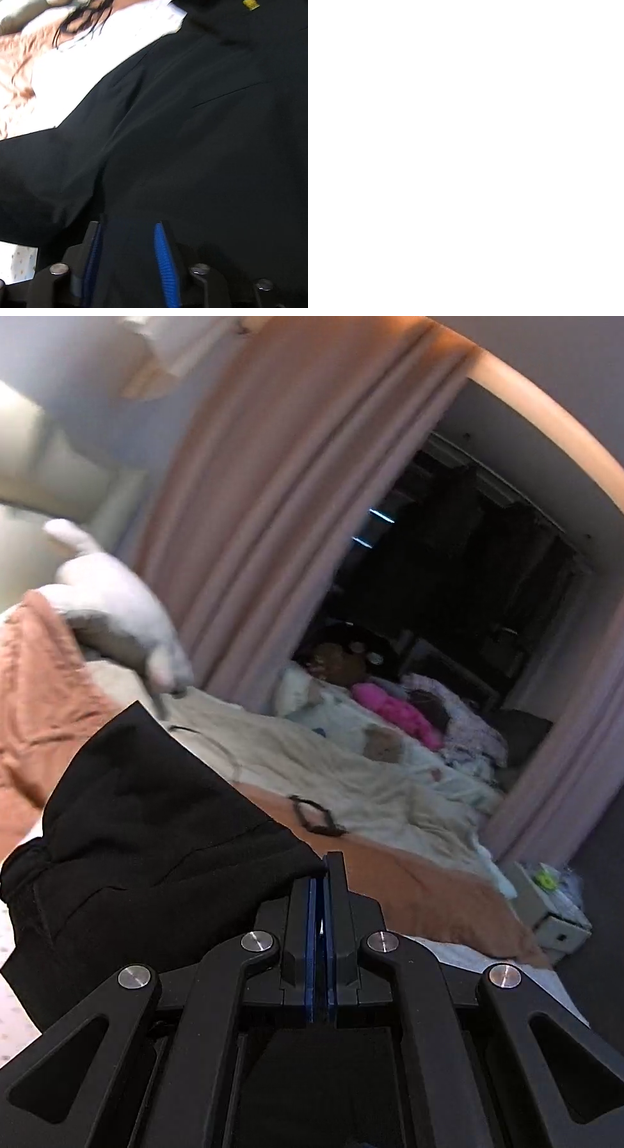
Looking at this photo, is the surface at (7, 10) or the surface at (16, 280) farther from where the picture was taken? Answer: The surface at (7, 10).
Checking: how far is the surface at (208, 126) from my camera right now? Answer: 19.2 cm.
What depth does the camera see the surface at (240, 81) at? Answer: 20.0 cm.
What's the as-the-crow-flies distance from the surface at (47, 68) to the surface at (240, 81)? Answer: 52.0 cm.
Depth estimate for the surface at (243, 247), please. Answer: 12.8 cm.
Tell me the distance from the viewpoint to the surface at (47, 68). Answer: 51.8 cm.
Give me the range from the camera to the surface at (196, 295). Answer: 6.7 cm.
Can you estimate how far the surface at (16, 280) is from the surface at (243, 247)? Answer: 30.3 cm.
